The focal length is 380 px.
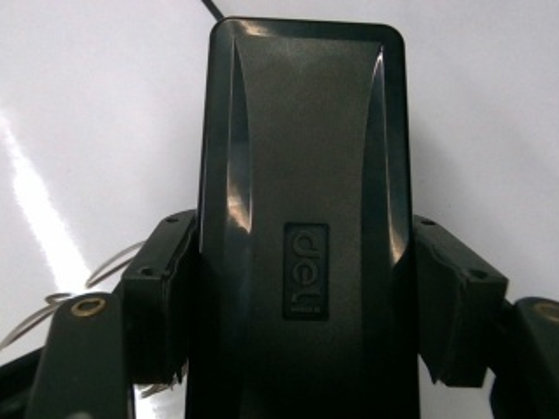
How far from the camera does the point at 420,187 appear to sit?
0.140 meters

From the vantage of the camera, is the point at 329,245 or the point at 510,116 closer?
the point at 329,245

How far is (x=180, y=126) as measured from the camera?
0.460ft

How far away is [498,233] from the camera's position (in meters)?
0.136

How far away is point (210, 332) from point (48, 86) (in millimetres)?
128

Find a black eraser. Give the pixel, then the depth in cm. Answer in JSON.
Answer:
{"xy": [304, 175], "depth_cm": 7.9}

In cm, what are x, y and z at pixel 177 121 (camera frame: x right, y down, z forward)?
(-3.9, -3.3, 14.1)

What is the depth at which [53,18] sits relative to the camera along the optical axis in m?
0.152

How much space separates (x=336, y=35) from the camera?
0.086 m

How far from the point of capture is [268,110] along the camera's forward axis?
8.2cm

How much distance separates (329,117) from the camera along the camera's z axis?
8.1 centimetres

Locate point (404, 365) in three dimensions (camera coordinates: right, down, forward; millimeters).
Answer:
(23, 29, 73)

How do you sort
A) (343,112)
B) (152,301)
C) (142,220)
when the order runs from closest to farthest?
(152,301), (343,112), (142,220)

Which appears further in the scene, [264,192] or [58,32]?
[58,32]

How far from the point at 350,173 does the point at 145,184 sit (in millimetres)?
83

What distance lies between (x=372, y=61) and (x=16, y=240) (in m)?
0.128

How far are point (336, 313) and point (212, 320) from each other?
0.079 feet

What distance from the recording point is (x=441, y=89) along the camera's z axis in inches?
5.93
